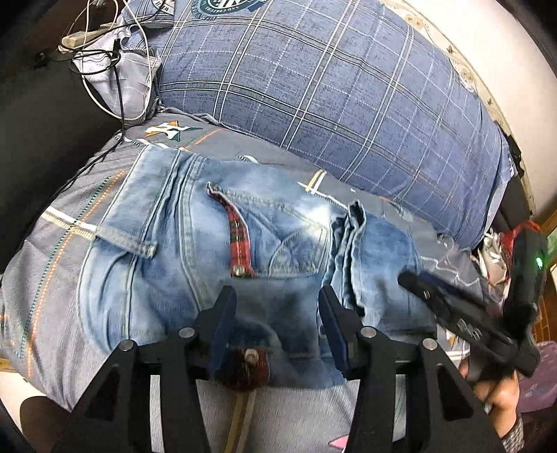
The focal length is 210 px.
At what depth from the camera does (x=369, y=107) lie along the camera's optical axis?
330mm

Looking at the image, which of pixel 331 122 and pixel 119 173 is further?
pixel 331 122

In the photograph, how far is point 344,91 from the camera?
315 millimetres

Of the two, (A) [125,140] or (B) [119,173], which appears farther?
(A) [125,140]

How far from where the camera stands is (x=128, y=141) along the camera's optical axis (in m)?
0.232

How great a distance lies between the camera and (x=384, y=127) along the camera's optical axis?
35.2 cm

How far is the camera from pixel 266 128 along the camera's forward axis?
36.2cm

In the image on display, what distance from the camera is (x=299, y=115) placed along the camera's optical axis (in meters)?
0.344

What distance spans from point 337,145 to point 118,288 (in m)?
0.405

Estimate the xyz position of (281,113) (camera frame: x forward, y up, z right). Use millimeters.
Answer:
(341, 217, 7)

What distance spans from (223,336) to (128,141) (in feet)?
0.983

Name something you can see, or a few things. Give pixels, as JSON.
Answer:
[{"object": "grey printed bed sheet", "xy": [52, 251]}]

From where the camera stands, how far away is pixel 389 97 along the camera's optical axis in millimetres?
317

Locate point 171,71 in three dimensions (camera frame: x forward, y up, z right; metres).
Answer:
(0.271, 0.298, -0.195)

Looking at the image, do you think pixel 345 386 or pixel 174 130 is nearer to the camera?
pixel 345 386

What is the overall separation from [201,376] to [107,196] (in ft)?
0.693

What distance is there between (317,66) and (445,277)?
1.582ft

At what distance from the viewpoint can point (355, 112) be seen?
0.338 m
